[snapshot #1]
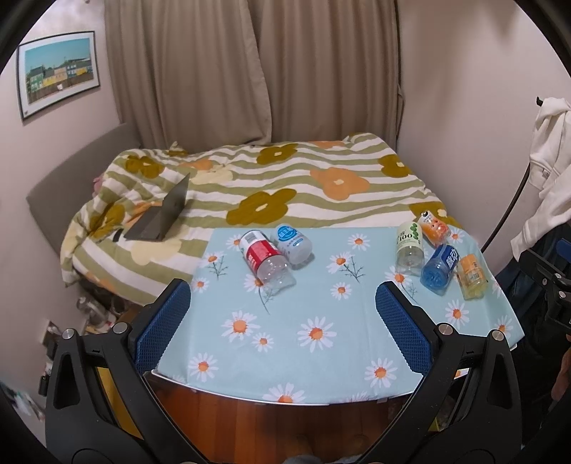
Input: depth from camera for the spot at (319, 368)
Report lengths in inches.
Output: 11.2 in.
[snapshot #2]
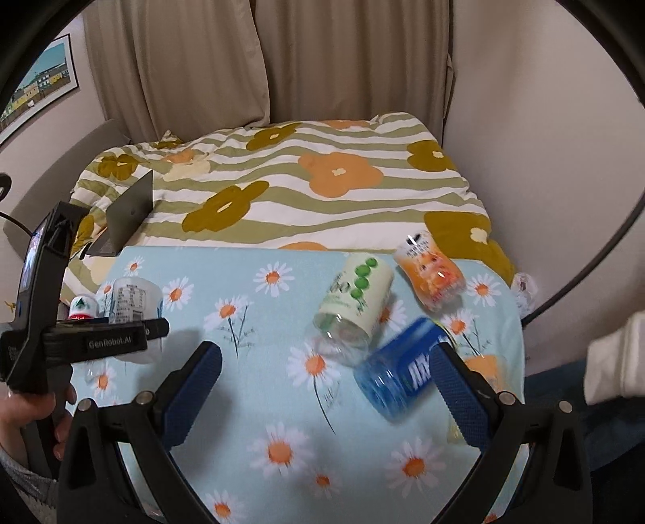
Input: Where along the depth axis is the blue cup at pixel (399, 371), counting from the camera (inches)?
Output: 7.4 in.
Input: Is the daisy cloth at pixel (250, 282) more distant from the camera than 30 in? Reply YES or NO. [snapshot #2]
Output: NO.
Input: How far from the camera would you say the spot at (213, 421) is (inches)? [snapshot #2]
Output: 8.6 in.
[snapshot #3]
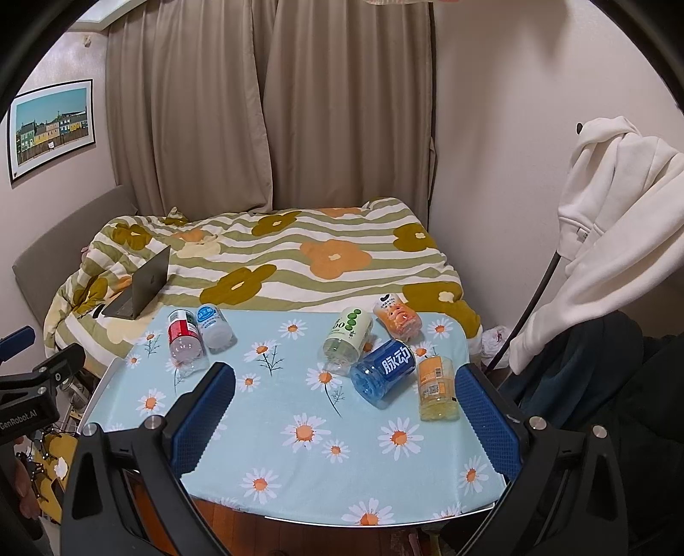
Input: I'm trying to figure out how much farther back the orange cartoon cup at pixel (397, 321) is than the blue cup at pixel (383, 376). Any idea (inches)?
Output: 3.8 in.
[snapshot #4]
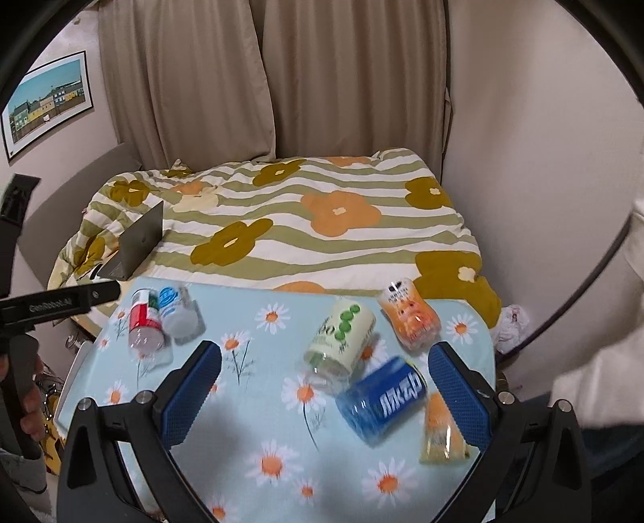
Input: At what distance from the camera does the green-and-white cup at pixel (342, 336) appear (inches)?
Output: 10.9 in.
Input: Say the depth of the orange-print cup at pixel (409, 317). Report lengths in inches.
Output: 11.7 in.
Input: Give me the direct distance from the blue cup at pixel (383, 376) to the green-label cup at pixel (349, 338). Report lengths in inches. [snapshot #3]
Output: 3.4 in.
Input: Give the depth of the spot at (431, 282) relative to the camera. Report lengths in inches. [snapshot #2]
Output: 10.0 in.
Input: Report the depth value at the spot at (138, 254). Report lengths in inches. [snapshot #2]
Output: 15.1 in.
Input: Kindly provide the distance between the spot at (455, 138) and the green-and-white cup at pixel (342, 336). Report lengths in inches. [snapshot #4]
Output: 49.4 in.
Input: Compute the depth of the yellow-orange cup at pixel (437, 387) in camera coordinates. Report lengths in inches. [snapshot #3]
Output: 13.1 in.
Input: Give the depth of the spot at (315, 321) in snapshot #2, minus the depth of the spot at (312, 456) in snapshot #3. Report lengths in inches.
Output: -2.3 in.
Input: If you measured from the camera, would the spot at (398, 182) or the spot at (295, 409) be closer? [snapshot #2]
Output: The spot at (295, 409).
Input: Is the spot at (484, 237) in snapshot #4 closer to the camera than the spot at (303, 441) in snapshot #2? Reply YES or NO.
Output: NO.
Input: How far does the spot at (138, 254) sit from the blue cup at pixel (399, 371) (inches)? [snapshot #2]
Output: 18.9 in.
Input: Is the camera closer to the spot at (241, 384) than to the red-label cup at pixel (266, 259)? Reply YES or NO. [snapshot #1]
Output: YES.
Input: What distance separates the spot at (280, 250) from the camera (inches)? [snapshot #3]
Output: 41.7 in.
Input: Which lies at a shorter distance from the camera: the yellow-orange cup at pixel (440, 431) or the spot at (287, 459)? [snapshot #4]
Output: The yellow-orange cup at pixel (440, 431).
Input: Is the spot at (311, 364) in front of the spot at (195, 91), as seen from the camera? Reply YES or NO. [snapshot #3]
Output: YES.
